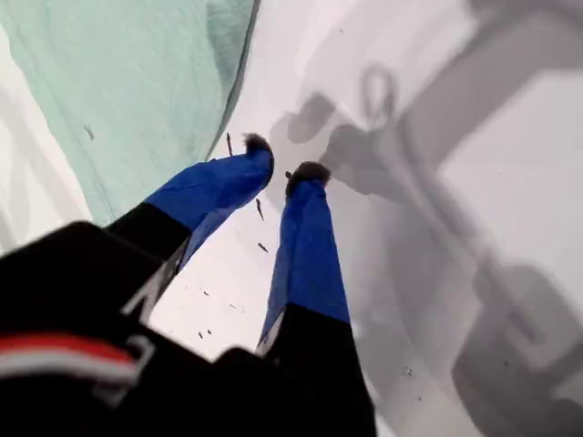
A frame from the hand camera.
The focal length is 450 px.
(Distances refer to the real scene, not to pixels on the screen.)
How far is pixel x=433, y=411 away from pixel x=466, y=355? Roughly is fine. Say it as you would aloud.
Three centimetres.
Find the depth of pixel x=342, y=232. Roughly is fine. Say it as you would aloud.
Nineteen centimetres.
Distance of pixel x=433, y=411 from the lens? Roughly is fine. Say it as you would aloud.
Eighteen centimetres.
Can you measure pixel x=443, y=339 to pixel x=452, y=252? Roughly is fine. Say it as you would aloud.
Four centimetres.
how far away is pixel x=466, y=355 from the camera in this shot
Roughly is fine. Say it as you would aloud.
Sixteen centimetres.
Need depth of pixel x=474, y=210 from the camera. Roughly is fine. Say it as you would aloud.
Fifteen centimetres.
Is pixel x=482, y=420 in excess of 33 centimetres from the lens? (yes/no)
No.
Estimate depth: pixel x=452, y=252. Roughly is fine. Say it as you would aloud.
Sixteen centimetres.
